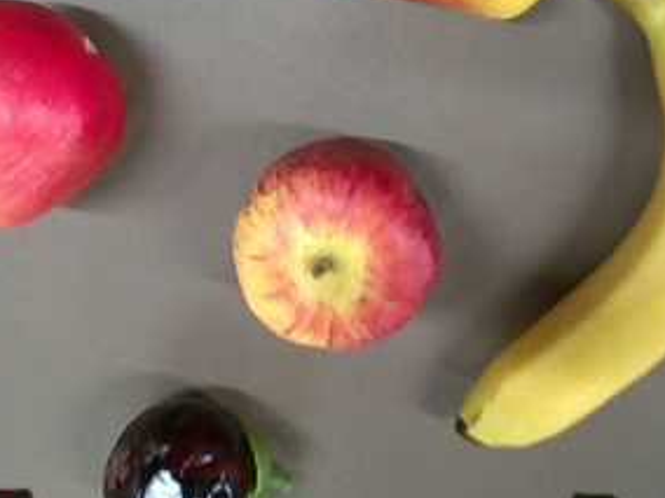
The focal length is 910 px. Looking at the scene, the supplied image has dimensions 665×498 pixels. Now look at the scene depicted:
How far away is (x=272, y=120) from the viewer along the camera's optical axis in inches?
13.82

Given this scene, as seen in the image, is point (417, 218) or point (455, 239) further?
point (455, 239)

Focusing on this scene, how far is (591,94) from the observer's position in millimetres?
336

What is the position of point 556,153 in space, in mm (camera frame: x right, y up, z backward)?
(86, 37, -345)

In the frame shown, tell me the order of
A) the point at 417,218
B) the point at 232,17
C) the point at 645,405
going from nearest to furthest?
the point at 417,218
the point at 232,17
the point at 645,405

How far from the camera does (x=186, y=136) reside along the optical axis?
1.169ft

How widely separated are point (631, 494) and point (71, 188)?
262 millimetres

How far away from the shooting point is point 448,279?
366mm

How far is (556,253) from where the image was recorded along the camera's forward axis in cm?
35.8

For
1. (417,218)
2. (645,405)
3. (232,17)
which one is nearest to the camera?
(417,218)

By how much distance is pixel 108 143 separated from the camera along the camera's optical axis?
322mm

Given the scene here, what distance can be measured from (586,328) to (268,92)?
0.488ft

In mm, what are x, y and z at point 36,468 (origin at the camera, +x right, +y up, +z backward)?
(-131, -98, -412)

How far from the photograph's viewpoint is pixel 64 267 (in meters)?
0.380

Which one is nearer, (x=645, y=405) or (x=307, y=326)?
(x=307, y=326)

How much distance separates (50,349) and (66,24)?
14.8 centimetres

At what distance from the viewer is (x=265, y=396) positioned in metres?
0.390

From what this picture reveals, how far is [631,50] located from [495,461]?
0.180 metres

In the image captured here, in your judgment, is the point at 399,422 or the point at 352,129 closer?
the point at 352,129

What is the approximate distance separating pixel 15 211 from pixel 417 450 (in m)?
0.193

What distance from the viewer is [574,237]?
1.164 ft

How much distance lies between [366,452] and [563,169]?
0.483 feet

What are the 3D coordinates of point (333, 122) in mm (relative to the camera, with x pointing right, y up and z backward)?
(1, 49, -349)
